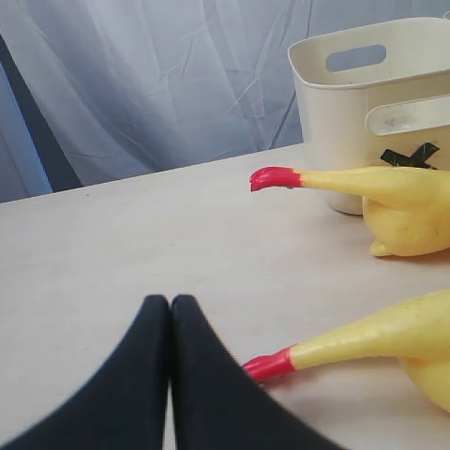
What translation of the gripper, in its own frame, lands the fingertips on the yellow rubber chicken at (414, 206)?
Right: 20.1 cm, then down: 6.4 cm, then forward: 25.5 cm.
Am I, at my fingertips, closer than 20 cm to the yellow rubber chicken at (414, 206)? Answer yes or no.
No.
